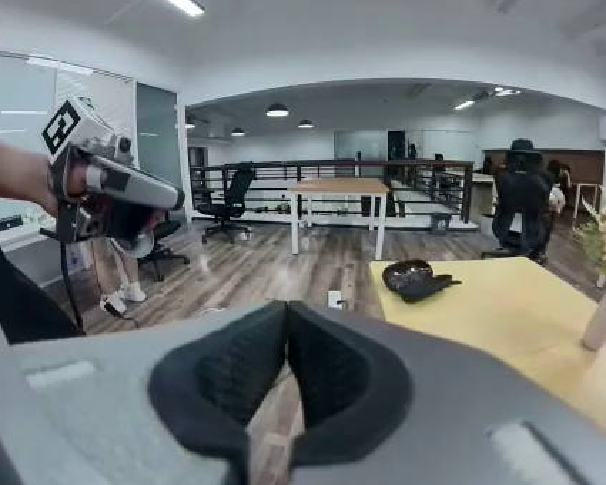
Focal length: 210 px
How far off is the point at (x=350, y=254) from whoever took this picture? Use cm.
250.2 cm
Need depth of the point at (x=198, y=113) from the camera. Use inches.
177.8 in
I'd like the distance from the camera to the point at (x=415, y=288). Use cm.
53.1 cm
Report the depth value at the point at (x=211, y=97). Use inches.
115.4 in
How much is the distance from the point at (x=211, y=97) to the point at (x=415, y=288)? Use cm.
396.4 cm
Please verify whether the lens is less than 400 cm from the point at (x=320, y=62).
Yes
